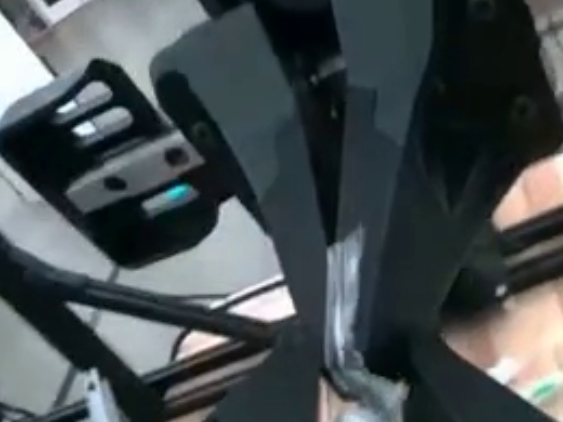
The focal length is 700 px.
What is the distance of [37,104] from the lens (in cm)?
17.1

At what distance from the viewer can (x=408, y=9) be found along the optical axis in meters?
0.121

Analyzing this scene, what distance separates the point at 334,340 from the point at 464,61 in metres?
0.063

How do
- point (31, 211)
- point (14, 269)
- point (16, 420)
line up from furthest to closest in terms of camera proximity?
point (31, 211), point (16, 420), point (14, 269)

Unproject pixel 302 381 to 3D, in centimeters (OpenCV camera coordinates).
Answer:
(0.3, 2.1, 8.6)

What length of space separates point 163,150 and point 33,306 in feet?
1.871

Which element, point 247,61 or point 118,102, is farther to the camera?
point 118,102

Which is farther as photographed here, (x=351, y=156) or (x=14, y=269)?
(x=14, y=269)

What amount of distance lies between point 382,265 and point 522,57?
5.7 cm

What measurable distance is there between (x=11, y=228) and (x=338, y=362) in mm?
4531

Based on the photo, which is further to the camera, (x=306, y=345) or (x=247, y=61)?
(x=247, y=61)

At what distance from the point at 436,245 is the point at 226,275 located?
2.508m

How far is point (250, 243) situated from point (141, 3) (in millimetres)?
3443

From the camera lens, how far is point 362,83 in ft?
0.398

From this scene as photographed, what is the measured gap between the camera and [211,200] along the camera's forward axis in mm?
193

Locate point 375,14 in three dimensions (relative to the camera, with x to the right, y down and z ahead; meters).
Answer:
(0.017, -0.034, 0.124)

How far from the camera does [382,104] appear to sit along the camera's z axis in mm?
117

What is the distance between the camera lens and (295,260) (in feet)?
0.369

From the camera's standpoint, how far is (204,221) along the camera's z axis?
19.8 cm

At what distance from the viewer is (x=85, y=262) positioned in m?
3.541

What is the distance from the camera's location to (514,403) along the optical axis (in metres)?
0.077

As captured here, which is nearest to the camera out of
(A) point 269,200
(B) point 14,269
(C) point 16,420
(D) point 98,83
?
(A) point 269,200

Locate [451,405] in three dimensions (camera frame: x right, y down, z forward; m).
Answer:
(0.019, 0.022, 0.077)
